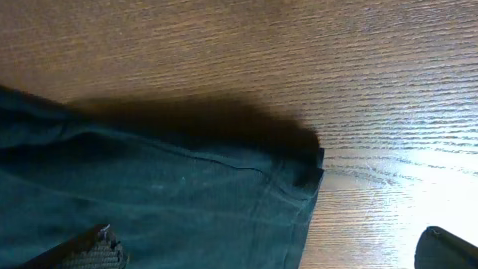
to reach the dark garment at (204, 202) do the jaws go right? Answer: No.
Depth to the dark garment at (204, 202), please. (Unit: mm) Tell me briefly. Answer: About 203 millimeters from the camera.
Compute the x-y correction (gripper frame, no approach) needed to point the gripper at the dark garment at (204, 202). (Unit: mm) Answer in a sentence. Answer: You'd move 40 millimeters to the left and 59 millimeters down.
